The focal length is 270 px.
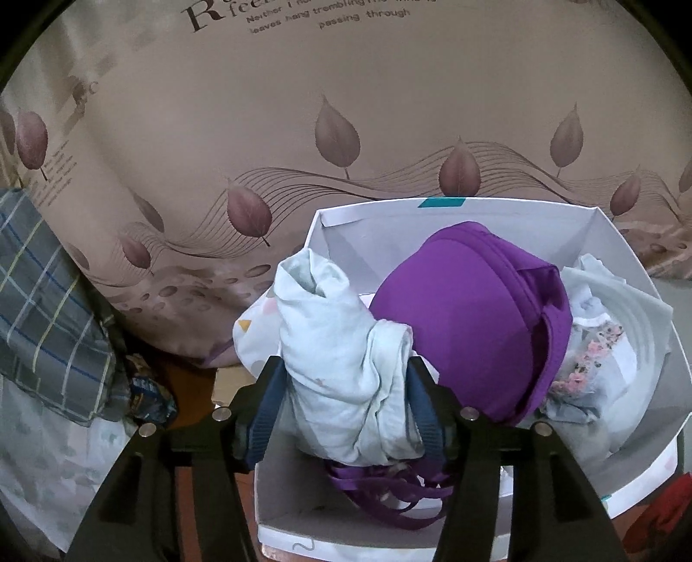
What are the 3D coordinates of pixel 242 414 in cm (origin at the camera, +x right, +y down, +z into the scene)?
(-3.3, 3.9, 7.6)

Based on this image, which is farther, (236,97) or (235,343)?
(235,343)

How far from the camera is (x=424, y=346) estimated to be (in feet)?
0.382

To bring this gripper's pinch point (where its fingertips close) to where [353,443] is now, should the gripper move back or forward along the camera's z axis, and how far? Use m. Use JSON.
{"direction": "back", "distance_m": 0.024}

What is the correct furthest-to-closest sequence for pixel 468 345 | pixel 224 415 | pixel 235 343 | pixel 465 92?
1. pixel 235 343
2. pixel 465 92
3. pixel 468 345
4. pixel 224 415

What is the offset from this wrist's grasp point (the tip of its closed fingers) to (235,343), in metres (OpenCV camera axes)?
(-0.176, 0.046, 0.272)

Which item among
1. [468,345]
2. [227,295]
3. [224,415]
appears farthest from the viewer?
[227,295]

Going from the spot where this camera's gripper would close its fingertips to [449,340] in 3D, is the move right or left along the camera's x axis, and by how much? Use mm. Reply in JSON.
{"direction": "right", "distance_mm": 46}

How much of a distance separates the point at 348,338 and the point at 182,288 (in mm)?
504

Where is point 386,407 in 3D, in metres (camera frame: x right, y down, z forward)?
(0.017, 0.046, 0.101)

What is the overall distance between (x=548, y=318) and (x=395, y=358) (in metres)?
0.063

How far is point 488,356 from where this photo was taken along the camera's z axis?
0.304 feet

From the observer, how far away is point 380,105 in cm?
23.1

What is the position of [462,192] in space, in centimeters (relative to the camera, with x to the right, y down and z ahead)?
(16.1, -13.7, 31.7)

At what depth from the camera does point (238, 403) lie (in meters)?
0.082

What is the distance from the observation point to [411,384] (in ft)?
0.325

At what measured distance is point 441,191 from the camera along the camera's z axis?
1.059 ft

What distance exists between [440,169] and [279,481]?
34.7cm

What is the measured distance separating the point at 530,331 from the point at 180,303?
23.95 inches

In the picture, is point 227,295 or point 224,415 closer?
point 224,415

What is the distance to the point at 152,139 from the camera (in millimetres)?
229

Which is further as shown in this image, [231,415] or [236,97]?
[236,97]

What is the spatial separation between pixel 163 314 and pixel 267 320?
341mm

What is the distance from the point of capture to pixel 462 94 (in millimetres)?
200

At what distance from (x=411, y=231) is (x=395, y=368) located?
0.157 meters

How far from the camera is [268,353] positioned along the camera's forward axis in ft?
1.322

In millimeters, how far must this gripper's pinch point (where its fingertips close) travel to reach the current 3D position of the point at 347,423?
34
